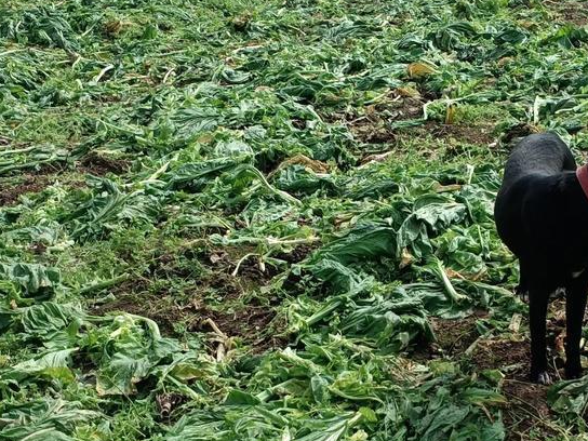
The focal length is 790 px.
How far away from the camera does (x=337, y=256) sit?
769 centimetres

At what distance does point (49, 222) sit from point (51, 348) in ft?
8.59

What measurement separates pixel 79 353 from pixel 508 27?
33.7 feet

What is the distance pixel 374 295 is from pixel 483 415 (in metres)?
1.86

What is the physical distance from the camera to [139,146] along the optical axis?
35.8 ft

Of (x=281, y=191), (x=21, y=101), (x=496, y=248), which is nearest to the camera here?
(x=496, y=248)

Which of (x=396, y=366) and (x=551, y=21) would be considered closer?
(x=396, y=366)

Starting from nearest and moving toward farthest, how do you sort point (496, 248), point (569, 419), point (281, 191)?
point (569, 419), point (496, 248), point (281, 191)

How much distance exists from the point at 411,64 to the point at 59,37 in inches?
259

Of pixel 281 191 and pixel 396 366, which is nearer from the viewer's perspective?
pixel 396 366

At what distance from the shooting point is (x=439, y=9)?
15785 millimetres

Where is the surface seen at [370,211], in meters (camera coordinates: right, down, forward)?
(0.83, -0.09, 8.51)

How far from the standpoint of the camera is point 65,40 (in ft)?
50.5

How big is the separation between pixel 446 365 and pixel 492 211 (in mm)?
2616

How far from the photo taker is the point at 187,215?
8954 mm

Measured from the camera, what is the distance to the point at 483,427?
5.30 metres

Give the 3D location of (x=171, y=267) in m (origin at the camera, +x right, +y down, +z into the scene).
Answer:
(-1.19, 0.49, 8.12)

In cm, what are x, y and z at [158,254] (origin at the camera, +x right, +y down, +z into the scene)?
(-135, 38, 836)

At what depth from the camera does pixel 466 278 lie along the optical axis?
23.4ft

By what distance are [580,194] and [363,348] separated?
227 centimetres

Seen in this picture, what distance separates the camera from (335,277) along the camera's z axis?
7410 millimetres

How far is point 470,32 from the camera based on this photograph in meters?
14.3

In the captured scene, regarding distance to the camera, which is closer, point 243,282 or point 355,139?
point 243,282
